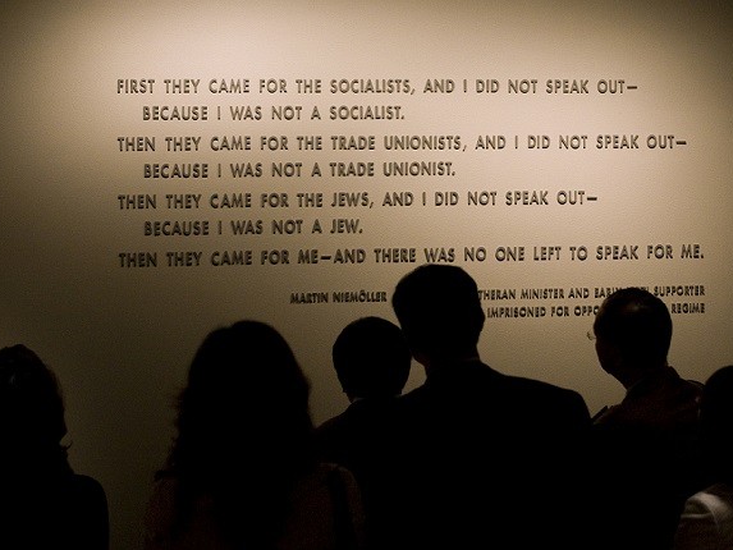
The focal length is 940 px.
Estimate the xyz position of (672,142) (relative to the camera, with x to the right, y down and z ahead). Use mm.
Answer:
(1451, -628, 4466)

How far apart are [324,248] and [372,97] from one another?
723 millimetres

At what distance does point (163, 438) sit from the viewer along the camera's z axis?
4.14m

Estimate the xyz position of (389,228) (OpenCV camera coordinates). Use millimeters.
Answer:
(104, -211, 4250)

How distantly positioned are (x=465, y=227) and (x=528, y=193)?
1.12ft

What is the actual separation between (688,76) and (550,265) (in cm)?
114

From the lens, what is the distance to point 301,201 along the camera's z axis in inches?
165

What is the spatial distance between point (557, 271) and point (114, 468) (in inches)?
85.7

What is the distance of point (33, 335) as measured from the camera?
4085 mm

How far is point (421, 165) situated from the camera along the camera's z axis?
168 inches

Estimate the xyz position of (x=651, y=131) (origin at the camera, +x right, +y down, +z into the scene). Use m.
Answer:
(1.35, -0.68, 4.45)

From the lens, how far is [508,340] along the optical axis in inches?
170

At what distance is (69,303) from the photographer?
13.5 feet

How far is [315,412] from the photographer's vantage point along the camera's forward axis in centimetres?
422

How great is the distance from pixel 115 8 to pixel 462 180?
5.68 feet

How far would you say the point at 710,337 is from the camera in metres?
4.47

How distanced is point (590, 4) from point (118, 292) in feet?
8.37

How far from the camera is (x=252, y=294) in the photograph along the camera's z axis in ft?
13.7
